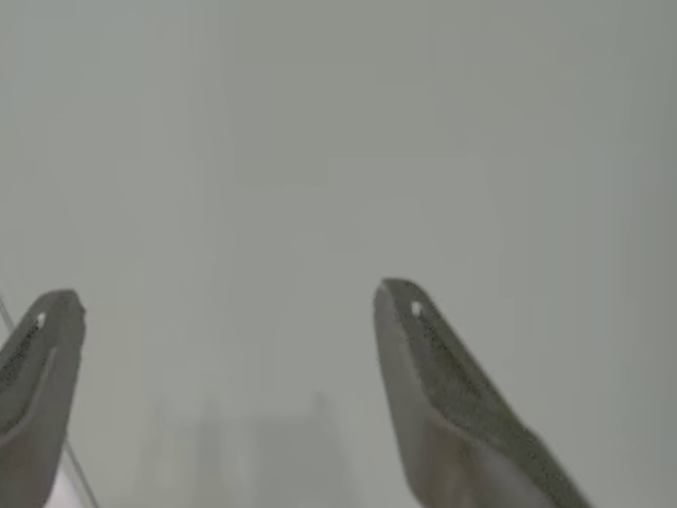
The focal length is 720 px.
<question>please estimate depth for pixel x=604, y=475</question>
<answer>379 millimeters</answer>
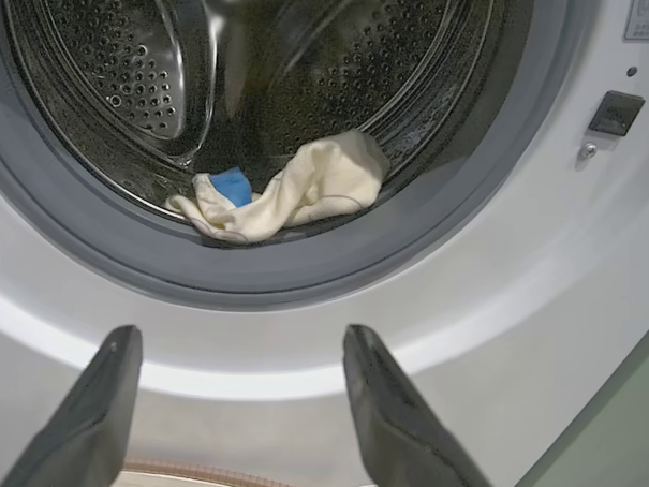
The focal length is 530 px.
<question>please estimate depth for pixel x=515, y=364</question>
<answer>388 millimeters</answer>
